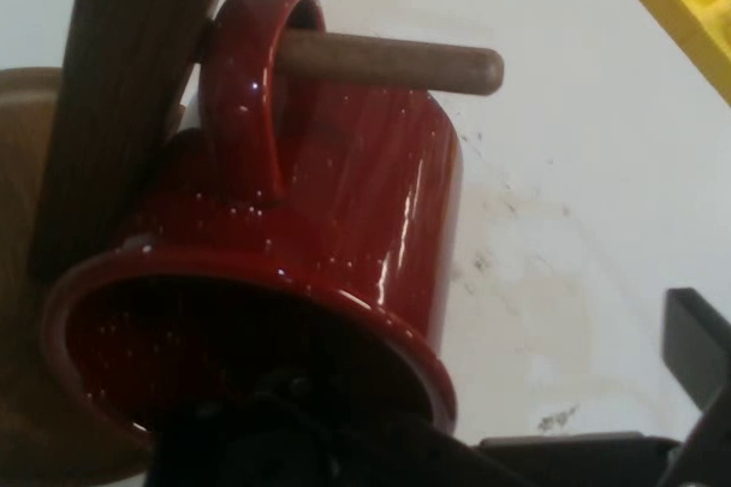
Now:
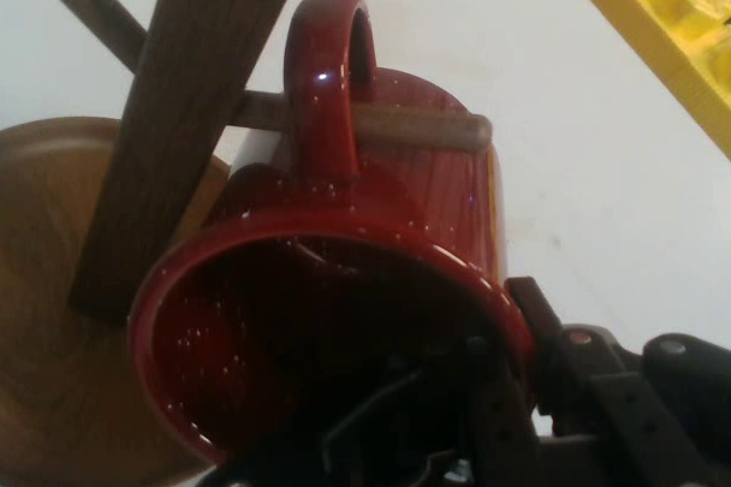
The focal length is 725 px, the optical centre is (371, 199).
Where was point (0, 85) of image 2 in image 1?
out of view
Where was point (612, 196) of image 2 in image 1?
[625, 162]
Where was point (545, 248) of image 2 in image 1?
[553, 216]
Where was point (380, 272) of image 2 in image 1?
hidden
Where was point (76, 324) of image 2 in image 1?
[36, 293]
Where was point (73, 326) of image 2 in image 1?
[34, 295]
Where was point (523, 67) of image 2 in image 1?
[532, 24]
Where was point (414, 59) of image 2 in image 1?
[415, 12]
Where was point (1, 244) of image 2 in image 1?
out of view
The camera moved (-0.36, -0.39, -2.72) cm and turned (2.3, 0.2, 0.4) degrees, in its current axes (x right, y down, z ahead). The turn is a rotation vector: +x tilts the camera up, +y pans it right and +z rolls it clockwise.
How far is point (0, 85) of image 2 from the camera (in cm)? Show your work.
Match in image 1: out of view, so can't triangulate
Depth: about 31.1 cm
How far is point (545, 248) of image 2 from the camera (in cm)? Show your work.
Match in image 1: (553, 216)
Lens distortion: small
With the camera's turn undone = (553, 216) rotated by (-2.3, -0.2, -0.4) degrees = (551, 244)
Parallax in x = 551 - 545 = 6 px, too small to triangulate
Depth: about 41.2 cm
